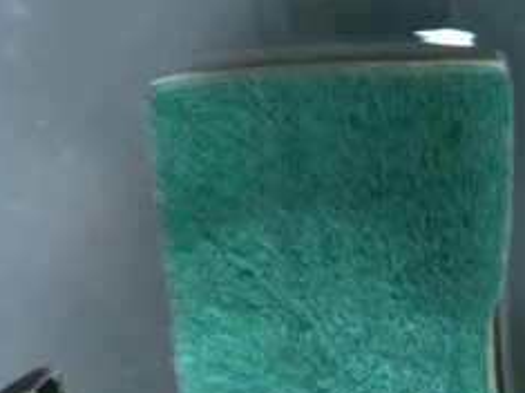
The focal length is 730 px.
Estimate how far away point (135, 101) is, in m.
0.138
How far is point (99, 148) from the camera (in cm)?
14.0
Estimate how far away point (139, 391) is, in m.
0.147
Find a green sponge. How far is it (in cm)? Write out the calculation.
Position in the image: (331, 161)
Endpoints: (173, 304), (497, 299)
Span in the image = √((497 − 173)² + (304 − 299)²) = 324 px
Physical span ≈ 5.0 cm
Distance from the camera = focal length × physical span / span in the image = 730 × 5.0 / 324 = 11.3 cm
